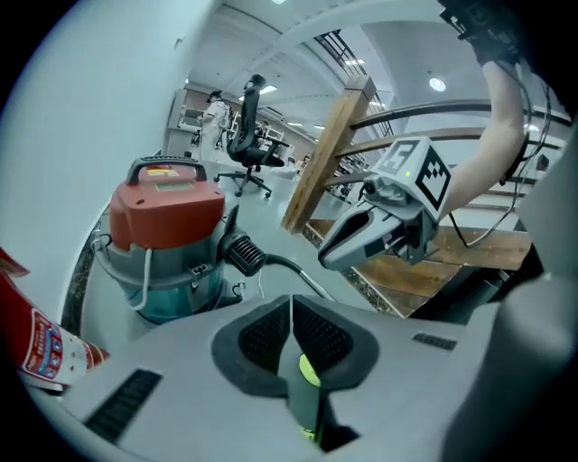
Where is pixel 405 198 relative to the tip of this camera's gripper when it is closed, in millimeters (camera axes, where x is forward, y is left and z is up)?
(8, -116, 88)

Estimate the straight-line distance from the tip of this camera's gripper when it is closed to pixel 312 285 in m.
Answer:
0.658

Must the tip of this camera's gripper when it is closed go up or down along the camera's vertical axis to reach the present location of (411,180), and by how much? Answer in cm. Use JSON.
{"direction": "up", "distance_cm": 10.4}

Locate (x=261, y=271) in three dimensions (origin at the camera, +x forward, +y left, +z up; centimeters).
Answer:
(65.9, 13.6, -20.4)

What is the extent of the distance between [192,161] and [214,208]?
0.354 ft

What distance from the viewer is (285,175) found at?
10.892ft

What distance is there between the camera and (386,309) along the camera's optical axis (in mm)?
666

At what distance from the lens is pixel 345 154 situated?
76.5cm

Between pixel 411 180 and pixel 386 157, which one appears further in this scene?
pixel 386 157

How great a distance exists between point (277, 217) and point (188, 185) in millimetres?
1047

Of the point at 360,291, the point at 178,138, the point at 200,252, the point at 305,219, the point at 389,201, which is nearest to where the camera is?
the point at 389,201

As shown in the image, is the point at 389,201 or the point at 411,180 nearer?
the point at 411,180

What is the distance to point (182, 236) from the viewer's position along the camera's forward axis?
0.166m

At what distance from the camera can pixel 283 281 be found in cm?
66.5

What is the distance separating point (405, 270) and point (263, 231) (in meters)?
0.931

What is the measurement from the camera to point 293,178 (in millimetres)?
3507

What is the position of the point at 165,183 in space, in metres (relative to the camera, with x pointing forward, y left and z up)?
(0.176, 0.205, 0.078)

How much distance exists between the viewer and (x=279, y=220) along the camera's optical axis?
3.911 ft

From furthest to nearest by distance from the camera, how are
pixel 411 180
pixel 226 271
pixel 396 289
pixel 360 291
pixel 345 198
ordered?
pixel 345 198 > pixel 360 291 > pixel 396 289 > pixel 226 271 > pixel 411 180

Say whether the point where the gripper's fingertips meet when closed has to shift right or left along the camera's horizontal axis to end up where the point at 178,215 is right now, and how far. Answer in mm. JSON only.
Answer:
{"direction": "left", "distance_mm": 152}

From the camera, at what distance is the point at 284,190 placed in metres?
2.084

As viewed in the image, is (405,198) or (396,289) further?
(396,289)

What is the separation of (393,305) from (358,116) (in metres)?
1.204

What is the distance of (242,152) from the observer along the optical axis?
3.662 ft

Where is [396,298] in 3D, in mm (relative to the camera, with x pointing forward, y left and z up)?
(646, -643, -408)

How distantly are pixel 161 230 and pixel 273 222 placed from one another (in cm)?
98.3

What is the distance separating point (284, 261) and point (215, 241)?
1.896ft
